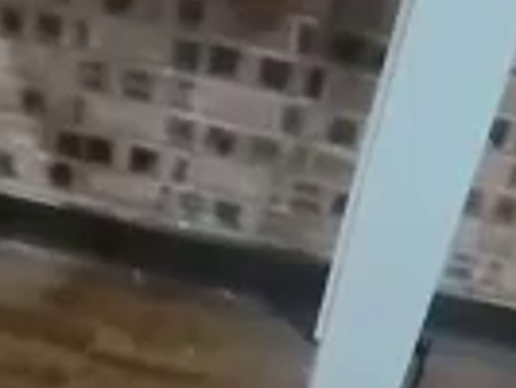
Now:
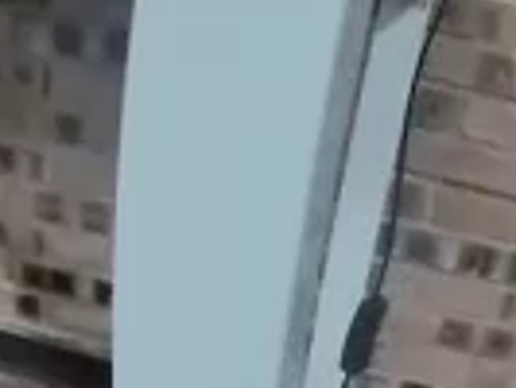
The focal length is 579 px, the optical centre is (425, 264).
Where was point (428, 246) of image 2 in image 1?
hidden
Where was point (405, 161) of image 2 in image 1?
hidden
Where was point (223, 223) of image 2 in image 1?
out of view
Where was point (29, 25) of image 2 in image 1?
out of view
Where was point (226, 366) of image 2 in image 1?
[489, 23]
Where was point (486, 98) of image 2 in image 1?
out of view
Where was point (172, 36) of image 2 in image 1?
out of view
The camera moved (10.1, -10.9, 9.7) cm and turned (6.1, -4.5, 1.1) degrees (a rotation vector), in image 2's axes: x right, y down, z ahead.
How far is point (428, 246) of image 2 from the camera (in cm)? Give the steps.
In image 1: hidden, so can't triangulate
Estimated depth ≈ 78.5 cm
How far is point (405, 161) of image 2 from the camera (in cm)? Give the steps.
In image 1: hidden, so can't triangulate
Estimated depth ≈ 74.0 cm
